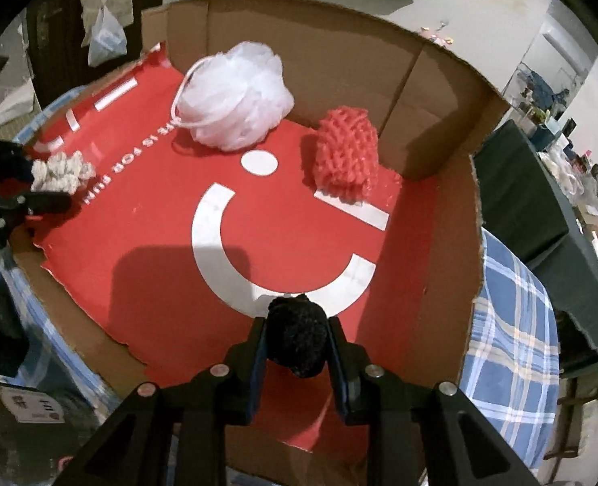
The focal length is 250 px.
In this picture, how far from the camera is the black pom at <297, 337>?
Roughly 0.100 meters.
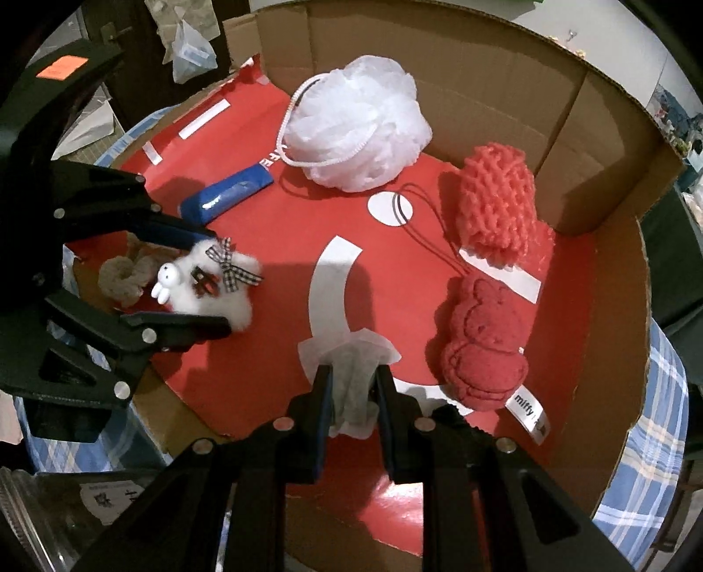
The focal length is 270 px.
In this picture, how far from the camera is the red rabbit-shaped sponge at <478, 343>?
Roughly 0.112 meters.
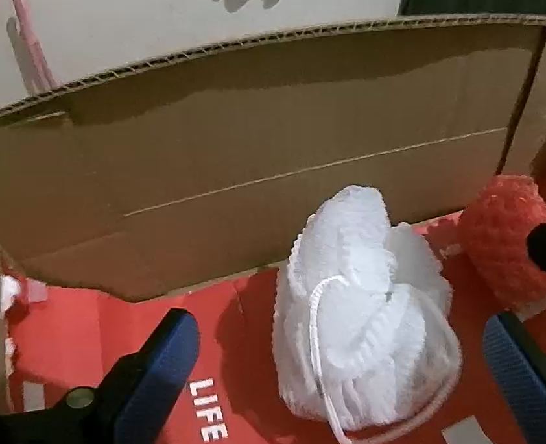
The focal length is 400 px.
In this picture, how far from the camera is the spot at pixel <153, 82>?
Roughly 0.128 meters.
